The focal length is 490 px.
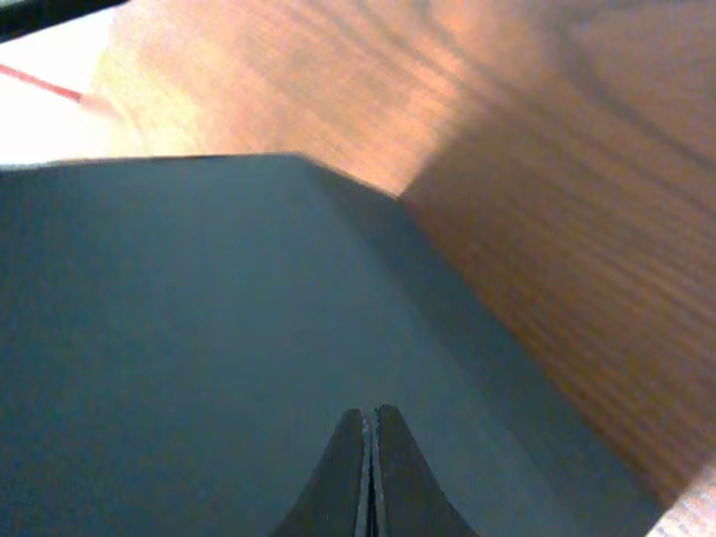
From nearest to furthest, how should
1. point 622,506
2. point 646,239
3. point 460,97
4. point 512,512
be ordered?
point 512,512 < point 622,506 < point 646,239 < point 460,97

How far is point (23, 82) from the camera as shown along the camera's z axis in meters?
0.759

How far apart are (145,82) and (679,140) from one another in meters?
0.584

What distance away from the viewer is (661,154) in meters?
0.202

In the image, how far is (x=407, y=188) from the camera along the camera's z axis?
0.957ft

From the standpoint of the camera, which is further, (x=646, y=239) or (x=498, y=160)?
(x=498, y=160)

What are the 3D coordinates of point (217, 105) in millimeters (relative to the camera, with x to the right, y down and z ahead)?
(-135, -156, 463)

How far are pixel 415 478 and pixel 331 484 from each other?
0.012 m

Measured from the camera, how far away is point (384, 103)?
31.5 centimetres

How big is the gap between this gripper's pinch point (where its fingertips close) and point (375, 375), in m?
0.062

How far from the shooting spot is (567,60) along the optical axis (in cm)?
23.5

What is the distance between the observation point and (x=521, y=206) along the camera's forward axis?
24.2 centimetres

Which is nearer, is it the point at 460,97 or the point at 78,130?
the point at 460,97

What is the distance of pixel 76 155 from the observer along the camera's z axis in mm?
735

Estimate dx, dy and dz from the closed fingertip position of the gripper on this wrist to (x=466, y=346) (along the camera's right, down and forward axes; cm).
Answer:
(4.4, -0.2, 10.7)

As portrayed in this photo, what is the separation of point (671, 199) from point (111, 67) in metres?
0.730

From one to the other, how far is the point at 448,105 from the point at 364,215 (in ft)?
0.296

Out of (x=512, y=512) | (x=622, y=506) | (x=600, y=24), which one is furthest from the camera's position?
(x=600, y=24)

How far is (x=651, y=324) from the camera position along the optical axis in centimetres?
19.7

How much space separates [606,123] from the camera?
0.719 ft

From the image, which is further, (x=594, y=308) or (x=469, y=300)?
(x=469, y=300)

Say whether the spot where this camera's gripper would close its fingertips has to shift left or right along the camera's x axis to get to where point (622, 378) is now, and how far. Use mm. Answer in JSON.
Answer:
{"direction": "right", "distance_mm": 110}

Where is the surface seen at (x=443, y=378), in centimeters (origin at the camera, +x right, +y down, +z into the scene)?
(3.1, 4.0, 17.5)

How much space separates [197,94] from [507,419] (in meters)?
0.448

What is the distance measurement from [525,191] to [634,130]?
0.177ft

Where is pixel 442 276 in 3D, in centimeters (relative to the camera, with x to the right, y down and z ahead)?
(4.3, 0.4, 24.6)

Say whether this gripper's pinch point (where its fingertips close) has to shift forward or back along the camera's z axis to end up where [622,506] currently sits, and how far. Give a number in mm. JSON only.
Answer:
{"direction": "forward", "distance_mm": 79}
